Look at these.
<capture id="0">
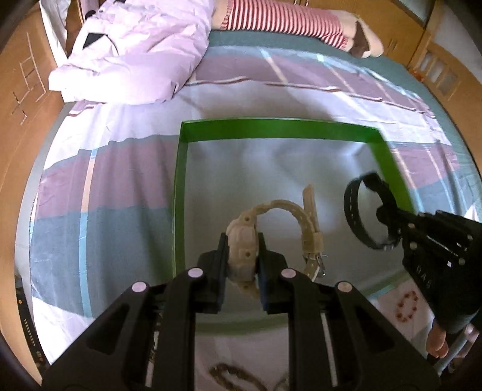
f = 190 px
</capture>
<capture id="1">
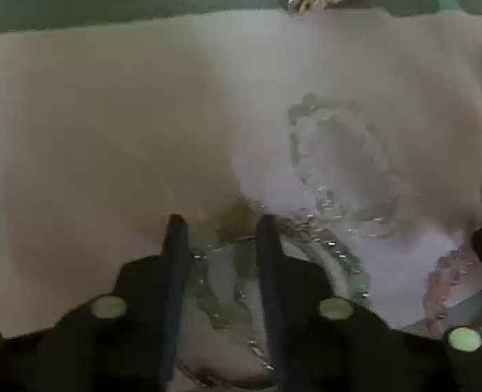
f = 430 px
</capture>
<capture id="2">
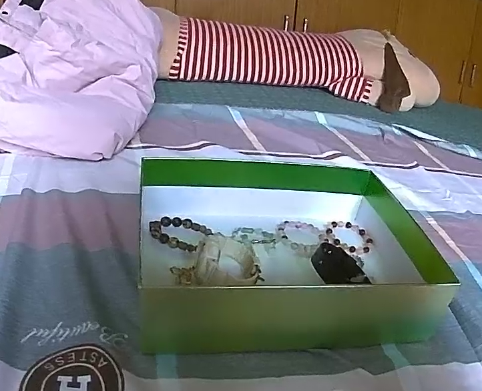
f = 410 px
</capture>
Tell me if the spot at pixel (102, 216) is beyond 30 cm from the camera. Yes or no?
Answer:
Yes
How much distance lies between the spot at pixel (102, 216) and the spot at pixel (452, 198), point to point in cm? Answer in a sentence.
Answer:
In the real scene, the spot at pixel (102, 216) and the spot at pixel (452, 198) are separated by 56.5 cm, point to point.
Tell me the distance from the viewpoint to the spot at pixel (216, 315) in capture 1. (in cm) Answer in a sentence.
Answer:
The z-distance from the camera to the spot at pixel (216, 315) in capture 1 is 13.9 cm.
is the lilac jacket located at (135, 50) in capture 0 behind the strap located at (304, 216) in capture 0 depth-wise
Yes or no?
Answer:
Yes
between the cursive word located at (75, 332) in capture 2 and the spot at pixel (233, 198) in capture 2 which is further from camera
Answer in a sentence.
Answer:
Between the cursive word located at (75, 332) in capture 2 and the spot at pixel (233, 198) in capture 2, the greater distance from the camera belongs to the spot at pixel (233, 198) in capture 2.
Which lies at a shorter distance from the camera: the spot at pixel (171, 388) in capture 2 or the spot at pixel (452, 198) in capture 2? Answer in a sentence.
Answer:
Of the spot at pixel (171, 388) in capture 2 and the spot at pixel (452, 198) in capture 2, the lower depth value goes to the spot at pixel (171, 388) in capture 2.
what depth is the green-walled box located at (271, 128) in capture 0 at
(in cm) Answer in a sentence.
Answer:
The green-walled box located at (271, 128) in capture 0 has a depth from the camera of 20.5 cm.
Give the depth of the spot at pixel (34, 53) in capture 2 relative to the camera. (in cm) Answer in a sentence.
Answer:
From the look of it, the spot at pixel (34, 53) in capture 2 is 57.4 cm from the camera.
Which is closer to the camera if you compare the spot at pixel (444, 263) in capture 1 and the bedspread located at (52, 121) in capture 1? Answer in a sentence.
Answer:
Measured from the camera, the closer of the spot at pixel (444, 263) in capture 1 and the bedspread located at (52, 121) in capture 1 is the bedspread located at (52, 121) in capture 1.
